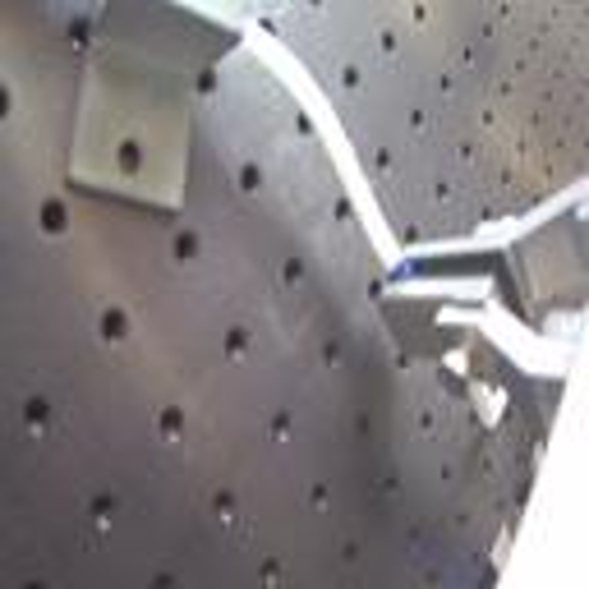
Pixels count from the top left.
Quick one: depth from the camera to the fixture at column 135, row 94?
109 mm.
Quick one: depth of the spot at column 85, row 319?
106 mm.
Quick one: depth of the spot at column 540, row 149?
246 mm.
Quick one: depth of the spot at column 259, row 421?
136 mm.
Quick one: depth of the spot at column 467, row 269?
121 mm.
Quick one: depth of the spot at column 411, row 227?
177 mm.
